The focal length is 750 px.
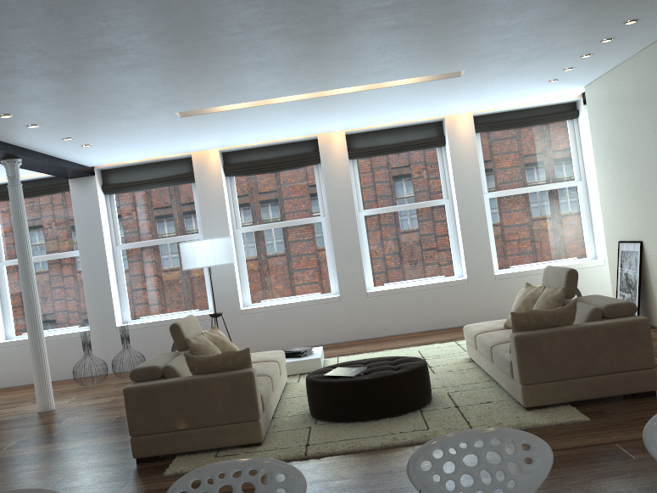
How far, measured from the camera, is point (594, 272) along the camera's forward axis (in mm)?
10760

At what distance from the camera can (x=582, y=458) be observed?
4425 millimetres

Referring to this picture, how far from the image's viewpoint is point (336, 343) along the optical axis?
10848 mm

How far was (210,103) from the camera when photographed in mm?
7478

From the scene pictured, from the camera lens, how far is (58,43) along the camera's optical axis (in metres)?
4.91

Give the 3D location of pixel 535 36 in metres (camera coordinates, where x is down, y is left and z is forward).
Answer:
(-1.84, -1.81, 6.60)

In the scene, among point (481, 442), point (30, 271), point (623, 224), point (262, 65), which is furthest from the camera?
point (623, 224)

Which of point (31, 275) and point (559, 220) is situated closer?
point (31, 275)

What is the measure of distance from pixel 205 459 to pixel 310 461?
852 millimetres

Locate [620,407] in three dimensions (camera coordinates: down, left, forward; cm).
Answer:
(115, -209, 541)

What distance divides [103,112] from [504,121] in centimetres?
609

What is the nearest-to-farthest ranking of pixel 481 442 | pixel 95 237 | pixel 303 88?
pixel 481 442 → pixel 303 88 → pixel 95 237

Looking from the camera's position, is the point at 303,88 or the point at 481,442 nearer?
the point at 481,442

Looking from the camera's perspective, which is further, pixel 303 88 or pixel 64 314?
pixel 64 314

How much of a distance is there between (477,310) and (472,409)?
16.5ft

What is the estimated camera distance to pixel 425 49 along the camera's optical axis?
652cm

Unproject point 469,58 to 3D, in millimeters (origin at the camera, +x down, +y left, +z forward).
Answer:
(-1773, -1325, 7104)

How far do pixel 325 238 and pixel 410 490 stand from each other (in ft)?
23.2

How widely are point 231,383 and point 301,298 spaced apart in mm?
5565

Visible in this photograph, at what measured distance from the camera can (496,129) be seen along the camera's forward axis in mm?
11032

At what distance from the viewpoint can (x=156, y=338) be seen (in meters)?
10.9

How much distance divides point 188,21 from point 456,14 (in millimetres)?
1995

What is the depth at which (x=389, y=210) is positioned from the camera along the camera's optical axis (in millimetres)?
11131
